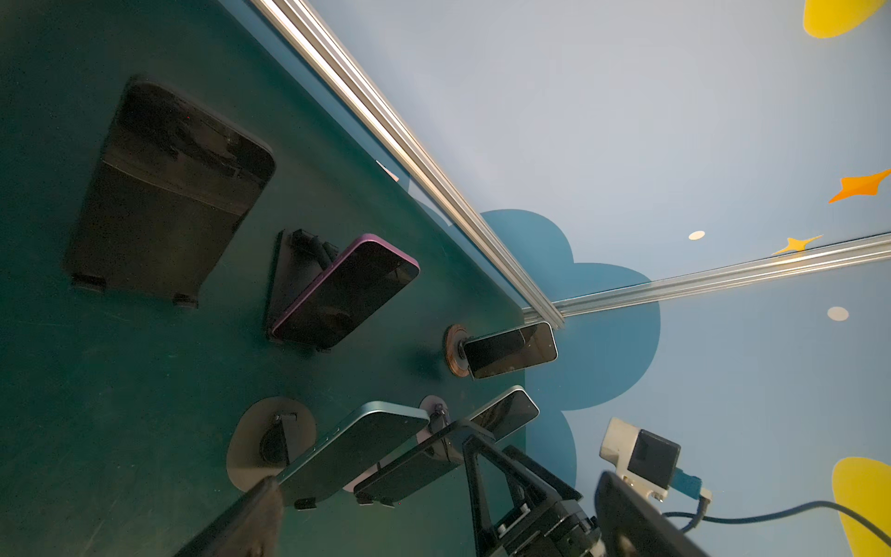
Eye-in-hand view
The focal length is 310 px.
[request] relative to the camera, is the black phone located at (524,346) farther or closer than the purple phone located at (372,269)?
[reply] farther
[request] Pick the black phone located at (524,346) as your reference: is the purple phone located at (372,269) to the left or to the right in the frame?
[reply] left
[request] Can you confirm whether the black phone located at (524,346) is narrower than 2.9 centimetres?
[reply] No.
